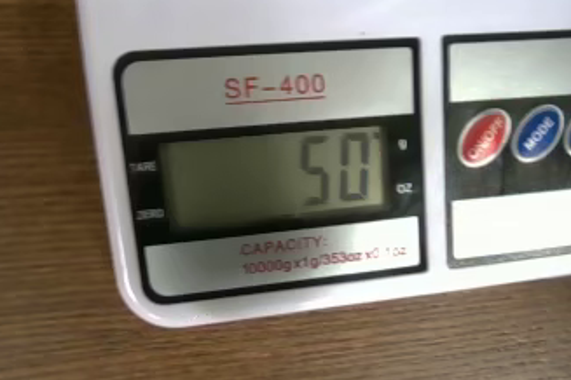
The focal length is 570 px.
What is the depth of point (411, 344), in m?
0.159
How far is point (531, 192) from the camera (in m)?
0.144
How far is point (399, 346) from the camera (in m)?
0.158
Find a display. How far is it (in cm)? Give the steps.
Position in the image: (309, 173)
Opposite edges: (167, 187), (382, 169)
Size in the image = √((382 − 167)² + (187 − 169)²) = 216 px
Actual size ≈ 5.0 cm
Distance = focal length × actual size / size in the image = 570 × 5.0 / 216 = 13.2 cm
